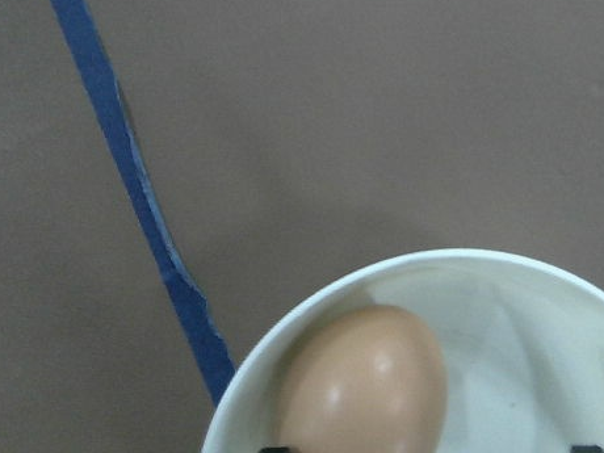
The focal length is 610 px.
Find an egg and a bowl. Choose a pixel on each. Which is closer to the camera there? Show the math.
Egg: pixel (364, 386), depth ≈ 15.4 cm
Bowl: pixel (557, 370), depth ≈ 17.9 cm
Comparison: 15.4 < 17.9
Closer to the camera: egg
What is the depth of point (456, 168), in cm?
19.1
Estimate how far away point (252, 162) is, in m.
0.190
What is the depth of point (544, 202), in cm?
19.2
